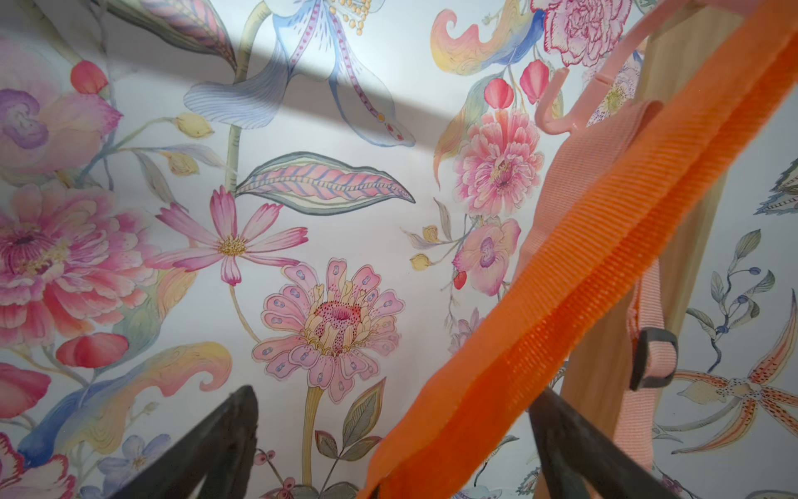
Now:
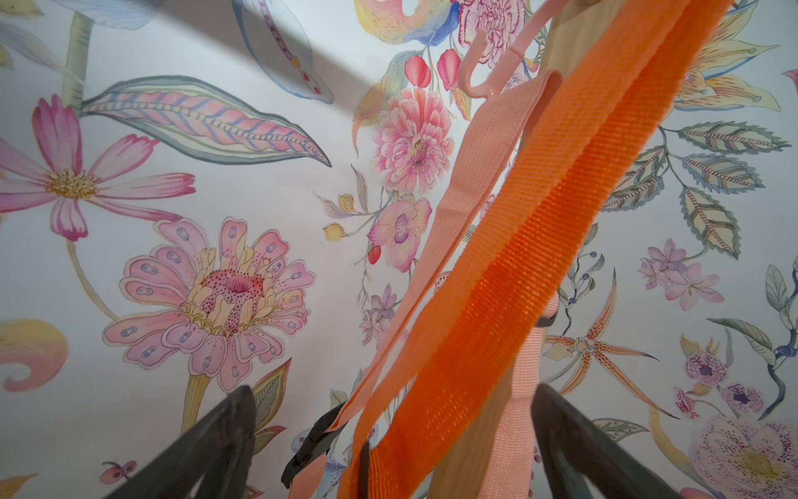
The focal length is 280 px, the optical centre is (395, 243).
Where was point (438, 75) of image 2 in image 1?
[521, 91]
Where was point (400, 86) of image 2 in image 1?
[480, 112]
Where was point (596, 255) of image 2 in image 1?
[760, 271]
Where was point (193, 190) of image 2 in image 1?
[307, 239]
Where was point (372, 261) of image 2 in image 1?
[457, 286]
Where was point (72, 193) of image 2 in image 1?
[231, 252]
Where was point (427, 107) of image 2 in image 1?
[510, 127]
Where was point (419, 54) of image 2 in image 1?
[499, 76]
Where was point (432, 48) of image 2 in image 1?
[513, 66]
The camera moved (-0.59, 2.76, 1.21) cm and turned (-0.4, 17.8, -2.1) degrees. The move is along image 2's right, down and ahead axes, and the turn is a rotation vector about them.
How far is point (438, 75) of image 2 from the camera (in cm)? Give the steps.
Match in image 1: (521, 91)
Lens distortion: small, but non-square pixels can throw off triangulation
Depth by eye ~ 33.9 cm
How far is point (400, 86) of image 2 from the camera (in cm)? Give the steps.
Match in image 1: (480, 112)
Lens distortion: small, but non-square pixels can throw off triangulation
Depth by eye ~ 30.8 cm
